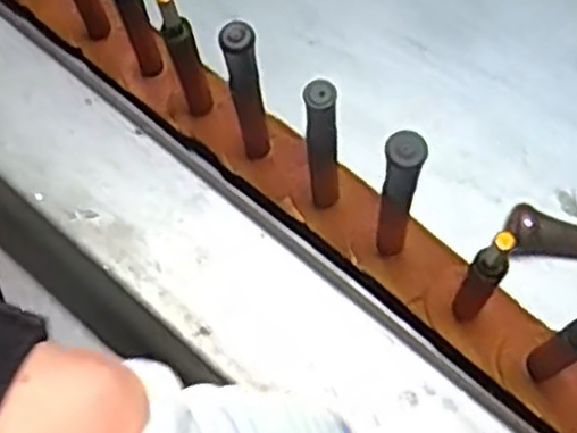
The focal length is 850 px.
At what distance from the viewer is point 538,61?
0.603 meters

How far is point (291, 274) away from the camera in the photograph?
54.4 cm

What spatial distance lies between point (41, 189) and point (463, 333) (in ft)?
0.941

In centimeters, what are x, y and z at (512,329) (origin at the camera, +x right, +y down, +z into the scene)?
(12.9, 6.4, 50.5)

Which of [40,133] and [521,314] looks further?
[40,133]

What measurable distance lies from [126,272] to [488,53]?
0.968 ft

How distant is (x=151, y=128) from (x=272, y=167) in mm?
98

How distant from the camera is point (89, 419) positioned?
24.8 centimetres

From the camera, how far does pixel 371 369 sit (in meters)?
0.521

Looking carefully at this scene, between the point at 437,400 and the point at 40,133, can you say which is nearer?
the point at 437,400

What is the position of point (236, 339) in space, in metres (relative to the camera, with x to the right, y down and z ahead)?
(-0.032, 0.075, 0.528)

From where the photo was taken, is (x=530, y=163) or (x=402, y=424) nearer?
(x=402, y=424)

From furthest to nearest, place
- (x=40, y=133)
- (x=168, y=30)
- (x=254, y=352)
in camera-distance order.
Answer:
(x=40, y=133), (x=254, y=352), (x=168, y=30)

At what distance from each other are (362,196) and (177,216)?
0.397ft

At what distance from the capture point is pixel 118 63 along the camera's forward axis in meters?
0.589

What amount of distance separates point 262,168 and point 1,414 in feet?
1.073

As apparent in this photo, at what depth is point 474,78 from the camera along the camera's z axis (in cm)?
59.8

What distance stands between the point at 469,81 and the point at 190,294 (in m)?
0.243

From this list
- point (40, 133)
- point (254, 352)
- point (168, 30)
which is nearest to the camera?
point (168, 30)

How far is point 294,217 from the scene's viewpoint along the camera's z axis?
0.537 metres

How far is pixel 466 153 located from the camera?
56.9 centimetres

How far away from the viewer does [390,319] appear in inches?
21.06

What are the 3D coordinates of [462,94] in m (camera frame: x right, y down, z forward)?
(0.119, -0.084, 0.590)
